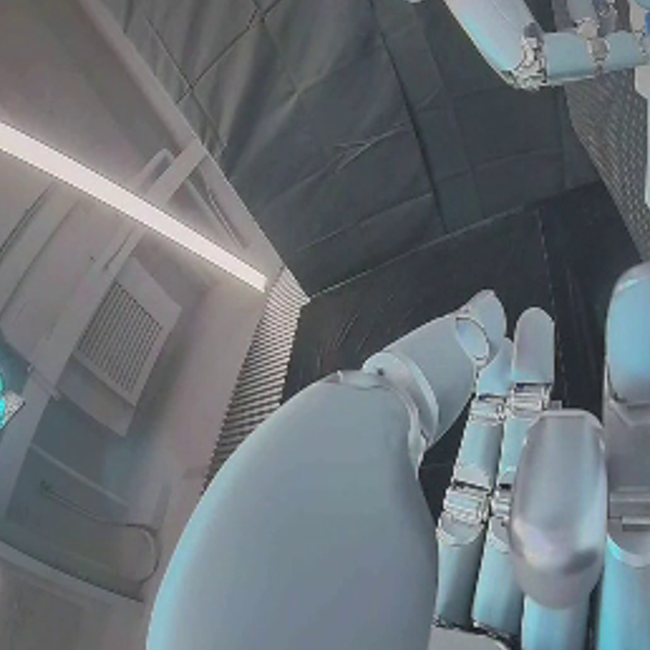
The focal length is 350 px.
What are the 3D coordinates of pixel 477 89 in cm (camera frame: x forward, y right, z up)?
(98.8, 45.4, 64.7)

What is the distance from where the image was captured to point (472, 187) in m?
1.163

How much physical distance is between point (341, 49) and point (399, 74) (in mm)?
193

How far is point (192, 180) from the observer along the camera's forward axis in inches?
89.02

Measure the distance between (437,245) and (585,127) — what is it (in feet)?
2.594

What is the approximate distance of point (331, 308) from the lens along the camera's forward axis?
1.479 meters

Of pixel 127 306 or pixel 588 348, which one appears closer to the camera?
pixel 588 348

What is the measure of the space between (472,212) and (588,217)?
0.428 m

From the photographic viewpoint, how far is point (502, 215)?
115.4 centimetres

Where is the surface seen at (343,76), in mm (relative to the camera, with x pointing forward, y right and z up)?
(1065, 33, 659)

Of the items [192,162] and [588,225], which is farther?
[192,162]

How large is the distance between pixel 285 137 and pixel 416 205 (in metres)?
0.512

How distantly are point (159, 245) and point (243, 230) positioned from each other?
0.659 metres

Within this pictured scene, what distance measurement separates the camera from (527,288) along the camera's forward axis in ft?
2.961

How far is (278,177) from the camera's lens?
1.289m

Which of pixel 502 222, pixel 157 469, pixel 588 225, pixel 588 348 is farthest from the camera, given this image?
pixel 157 469

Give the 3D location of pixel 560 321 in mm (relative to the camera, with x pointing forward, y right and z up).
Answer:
(765, 611, 36)

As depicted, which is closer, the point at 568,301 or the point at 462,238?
the point at 568,301

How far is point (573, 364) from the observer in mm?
683

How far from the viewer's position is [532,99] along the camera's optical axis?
3.039ft

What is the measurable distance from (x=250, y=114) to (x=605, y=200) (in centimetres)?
123.3

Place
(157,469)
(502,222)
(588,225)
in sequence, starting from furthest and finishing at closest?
(157,469), (502,222), (588,225)

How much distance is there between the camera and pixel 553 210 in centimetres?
101.6
